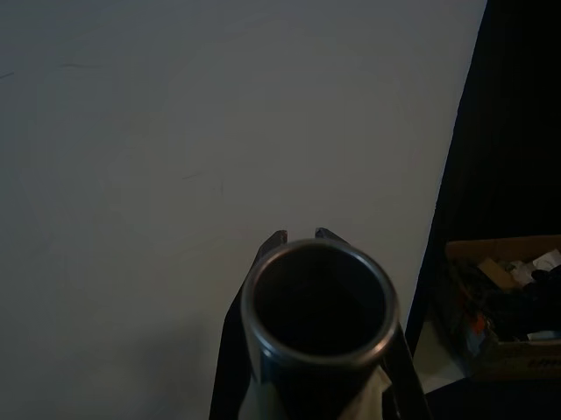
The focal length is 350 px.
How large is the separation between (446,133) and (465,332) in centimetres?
62.6

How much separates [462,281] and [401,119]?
0.695 m

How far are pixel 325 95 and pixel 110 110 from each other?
165 millimetres

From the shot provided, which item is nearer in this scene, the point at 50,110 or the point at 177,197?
the point at 50,110

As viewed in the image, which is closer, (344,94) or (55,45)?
(55,45)

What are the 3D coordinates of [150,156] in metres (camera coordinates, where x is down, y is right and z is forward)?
(-0.043, -0.102, 0.275)

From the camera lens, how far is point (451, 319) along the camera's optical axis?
849 millimetres

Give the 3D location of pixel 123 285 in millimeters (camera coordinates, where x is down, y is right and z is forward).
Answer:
(73, -153, 340)

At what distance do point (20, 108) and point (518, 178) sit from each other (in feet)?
2.899

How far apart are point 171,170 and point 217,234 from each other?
83mm

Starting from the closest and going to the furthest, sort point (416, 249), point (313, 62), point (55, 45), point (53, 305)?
1. point (55, 45)
2. point (313, 62)
3. point (53, 305)
4. point (416, 249)

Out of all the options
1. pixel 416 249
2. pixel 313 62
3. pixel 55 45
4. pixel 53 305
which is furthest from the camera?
pixel 416 249

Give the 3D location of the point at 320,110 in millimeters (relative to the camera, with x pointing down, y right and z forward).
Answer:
(-85, 34, 296)

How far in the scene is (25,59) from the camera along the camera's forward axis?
218 mm

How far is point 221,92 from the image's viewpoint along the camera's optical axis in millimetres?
262

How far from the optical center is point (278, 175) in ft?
1.057

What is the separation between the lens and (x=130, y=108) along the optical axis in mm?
249

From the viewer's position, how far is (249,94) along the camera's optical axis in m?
0.270

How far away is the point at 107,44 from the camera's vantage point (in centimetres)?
22.4

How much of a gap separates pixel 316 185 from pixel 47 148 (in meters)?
0.224

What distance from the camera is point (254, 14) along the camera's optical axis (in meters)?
0.238

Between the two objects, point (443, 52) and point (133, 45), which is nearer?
point (133, 45)

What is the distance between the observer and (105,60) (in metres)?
0.229
